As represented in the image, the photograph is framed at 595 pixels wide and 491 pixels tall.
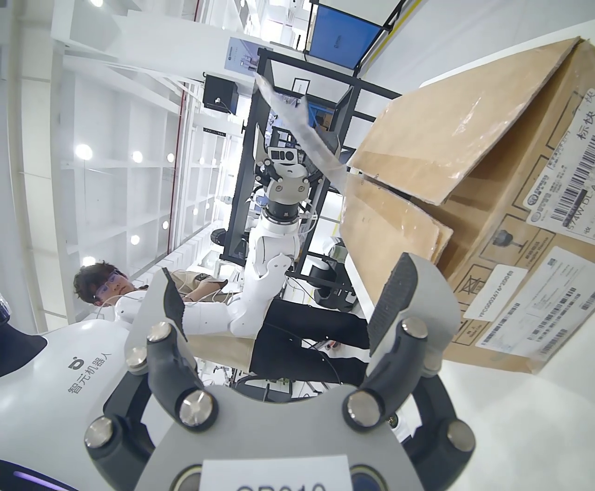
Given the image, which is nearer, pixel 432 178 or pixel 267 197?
pixel 432 178

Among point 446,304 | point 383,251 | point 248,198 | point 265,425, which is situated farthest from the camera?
point 248,198

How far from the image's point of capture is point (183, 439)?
0.168 feet

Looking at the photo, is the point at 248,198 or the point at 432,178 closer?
the point at 432,178

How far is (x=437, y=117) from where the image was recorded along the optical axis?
0.681ft

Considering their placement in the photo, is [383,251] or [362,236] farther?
[362,236]

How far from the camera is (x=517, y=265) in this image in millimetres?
160

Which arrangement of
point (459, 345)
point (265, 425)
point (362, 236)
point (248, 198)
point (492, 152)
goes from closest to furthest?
1. point (265, 425)
2. point (492, 152)
3. point (459, 345)
4. point (362, 236)
5. point (248, 198)

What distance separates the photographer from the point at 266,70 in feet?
2.495

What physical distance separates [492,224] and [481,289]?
2.16 inches

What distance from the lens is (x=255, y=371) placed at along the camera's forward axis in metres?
0.949

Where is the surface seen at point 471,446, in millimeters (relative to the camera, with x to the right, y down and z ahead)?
(49, 55, 56)

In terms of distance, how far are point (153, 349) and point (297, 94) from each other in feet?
4.142

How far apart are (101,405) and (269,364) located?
2.403 feet

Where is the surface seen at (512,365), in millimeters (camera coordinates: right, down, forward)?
(218, 120, 205)

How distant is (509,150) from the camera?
14.0 centimetres

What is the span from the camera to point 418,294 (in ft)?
0.260

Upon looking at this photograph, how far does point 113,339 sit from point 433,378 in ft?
1.657

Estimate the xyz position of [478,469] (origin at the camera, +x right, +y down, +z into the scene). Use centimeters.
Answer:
(22.1, 26.6, 23.4)

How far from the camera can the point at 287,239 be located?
43.6 cm

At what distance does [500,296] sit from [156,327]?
0.235 meters

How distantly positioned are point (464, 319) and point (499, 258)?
5.9 centimetres

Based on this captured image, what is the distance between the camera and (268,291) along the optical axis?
1.636 ft
